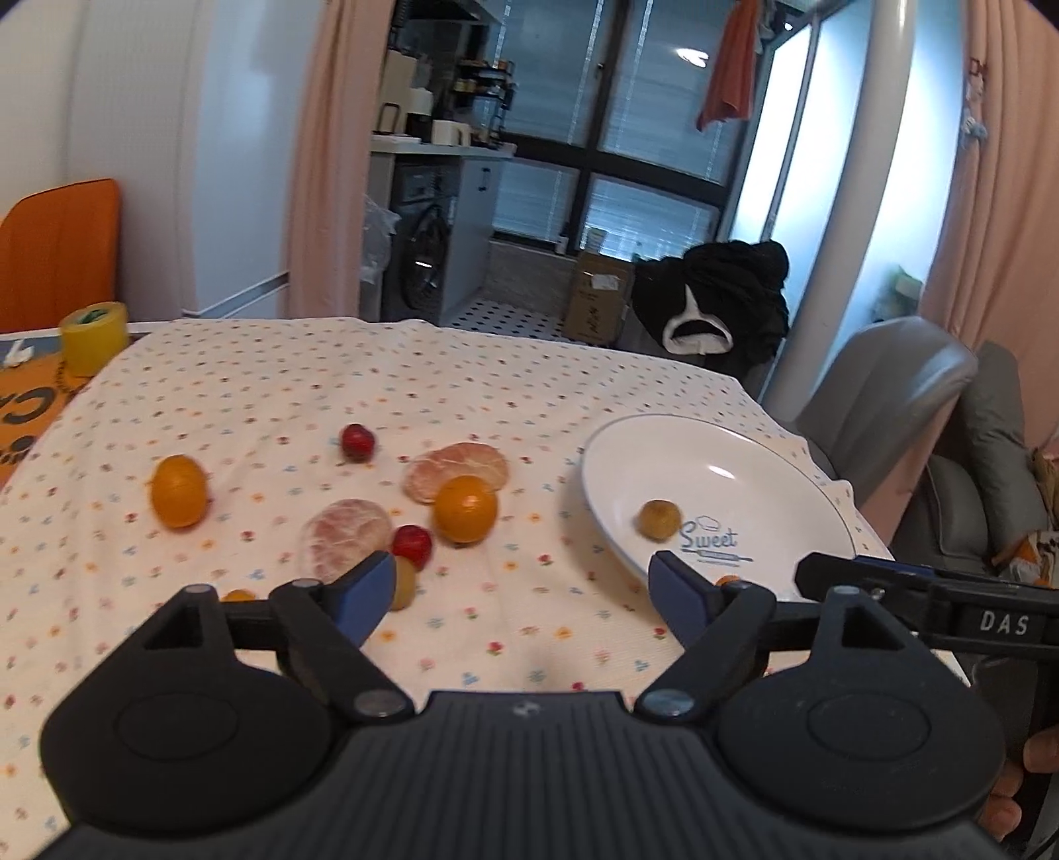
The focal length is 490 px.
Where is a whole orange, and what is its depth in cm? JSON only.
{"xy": [464, 506], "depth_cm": 26.8}
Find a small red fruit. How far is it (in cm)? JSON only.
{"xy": [414, 542], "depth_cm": 25.2}
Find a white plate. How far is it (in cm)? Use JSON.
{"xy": [755, 515], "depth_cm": 34.5}
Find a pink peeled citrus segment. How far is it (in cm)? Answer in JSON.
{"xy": [431, 470], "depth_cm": 30.6}
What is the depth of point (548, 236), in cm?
269.8
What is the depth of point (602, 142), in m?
2.344
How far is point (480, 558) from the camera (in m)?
0.274
